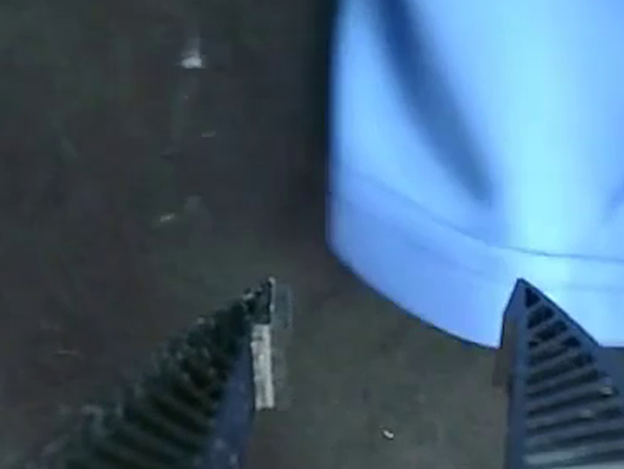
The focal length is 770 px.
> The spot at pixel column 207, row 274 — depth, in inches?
Estimated at 7.4 in.
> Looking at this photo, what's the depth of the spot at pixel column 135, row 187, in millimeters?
Estimated at 181 mm.
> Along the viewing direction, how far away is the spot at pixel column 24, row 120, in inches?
6.9 in, roughly.
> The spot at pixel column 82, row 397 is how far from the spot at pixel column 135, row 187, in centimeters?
Roughly 5.8 cm in a straight line.
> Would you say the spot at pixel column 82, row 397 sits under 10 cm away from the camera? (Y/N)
N
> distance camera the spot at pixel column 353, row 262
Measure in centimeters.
It's 18.5 cm away.
